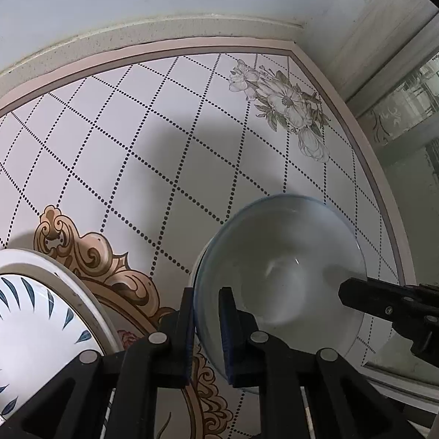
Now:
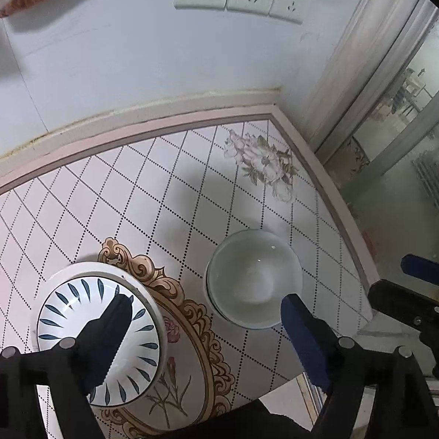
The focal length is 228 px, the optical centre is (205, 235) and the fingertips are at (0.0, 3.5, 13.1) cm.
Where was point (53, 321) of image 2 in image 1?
out of view
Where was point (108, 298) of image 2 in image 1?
[41, 306]
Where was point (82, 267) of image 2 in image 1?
[3, 257]
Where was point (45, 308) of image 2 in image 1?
out of view
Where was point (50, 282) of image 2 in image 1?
out of view
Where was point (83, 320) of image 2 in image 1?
[16, 332]
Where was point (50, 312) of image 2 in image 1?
out of view
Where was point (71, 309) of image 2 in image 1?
[0, 318]
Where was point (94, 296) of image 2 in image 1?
[24, 303]
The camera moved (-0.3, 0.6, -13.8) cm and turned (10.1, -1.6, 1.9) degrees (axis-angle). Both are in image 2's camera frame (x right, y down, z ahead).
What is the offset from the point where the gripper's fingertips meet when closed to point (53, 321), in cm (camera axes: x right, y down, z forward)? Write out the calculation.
Same point in image 1: out of view, so can't triangulate
Depth ≈ 25.2 cm
Right of the camera ≈ -21.5 cm
Down from the camera ≈ 12.3 cm
From the fingertips = (right, down, depth) − fingertips = (-21.5, 12.3, 25.2) − (0.0, 3.5, 13.1) = (-21.5, 8.8, 12.1) cm
Would closing now pinch that exact spot? no
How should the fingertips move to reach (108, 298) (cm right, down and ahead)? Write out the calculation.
Same point in image 1: (41, 306)
Lens distortion: too large to triangulate
Depth ≈ 28.0 cm
Right of the camera ≈ -13.1 cm
Down from the camera ≈ 8.6 cm
From the fingertips = (right, down, depth) − fingertips = (-13.1, 8.6, 28.0) − (0.0, 3.5, 13.1) = (-13.1, 5.1, 14.9) cm
Would closing now pinch that exact spot? no
